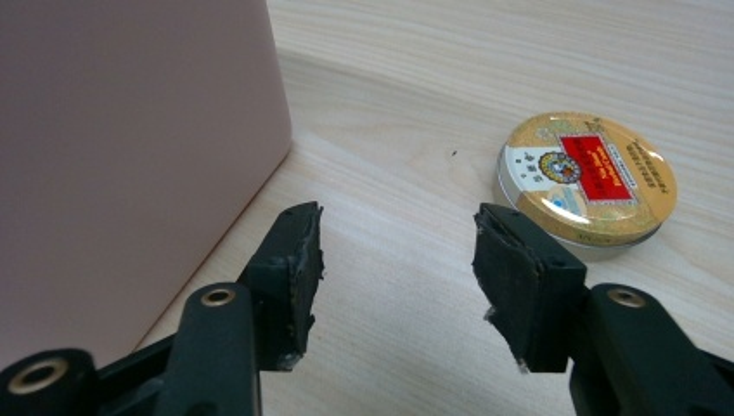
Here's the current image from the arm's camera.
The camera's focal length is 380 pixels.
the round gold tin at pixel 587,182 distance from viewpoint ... 156 mm.
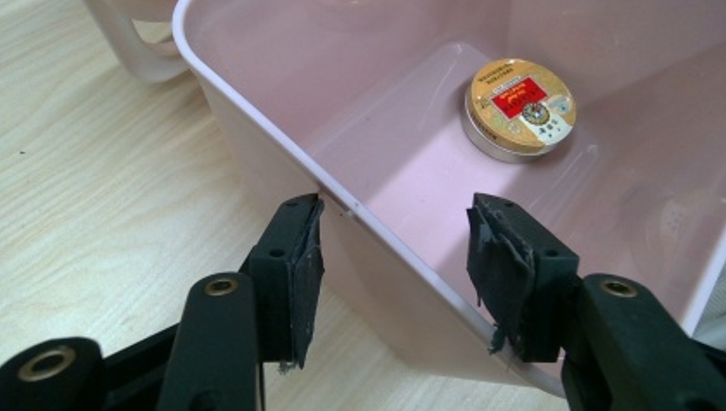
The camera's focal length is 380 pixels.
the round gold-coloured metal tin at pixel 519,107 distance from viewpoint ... 235 mm.
